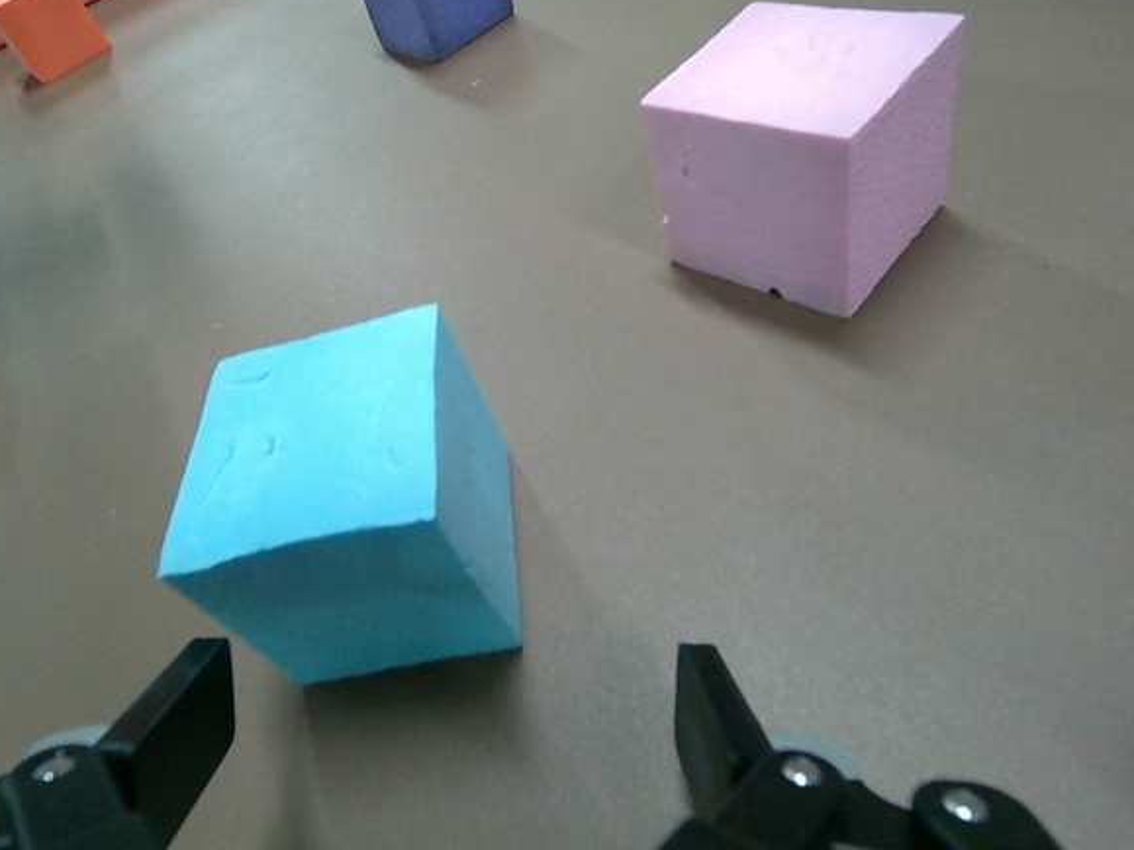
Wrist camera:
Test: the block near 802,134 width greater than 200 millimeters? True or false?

False

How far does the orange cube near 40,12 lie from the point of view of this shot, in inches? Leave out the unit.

23.0

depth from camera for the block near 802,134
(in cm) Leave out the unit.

18.7

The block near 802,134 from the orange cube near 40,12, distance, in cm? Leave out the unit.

63.5

